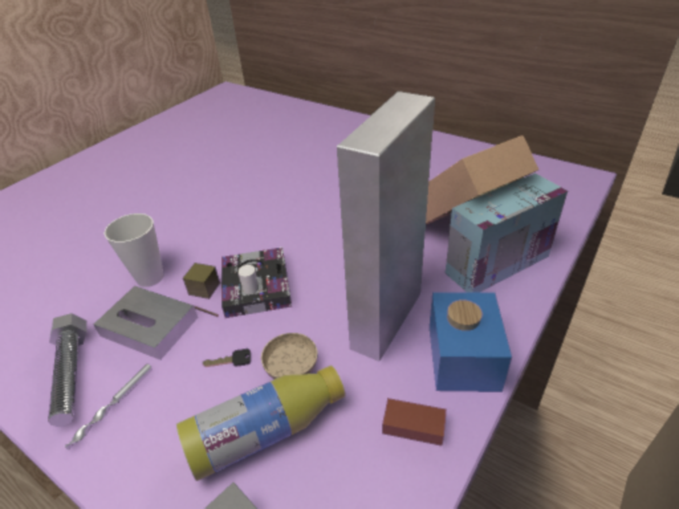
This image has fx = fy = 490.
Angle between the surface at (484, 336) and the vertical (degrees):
90 deg
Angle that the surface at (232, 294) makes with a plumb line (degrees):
90 deg
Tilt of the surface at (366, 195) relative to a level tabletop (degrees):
90 deg
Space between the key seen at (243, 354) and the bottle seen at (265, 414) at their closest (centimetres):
5.4cm
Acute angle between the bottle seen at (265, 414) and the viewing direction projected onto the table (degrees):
65 deg
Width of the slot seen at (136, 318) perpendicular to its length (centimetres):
1.2cm
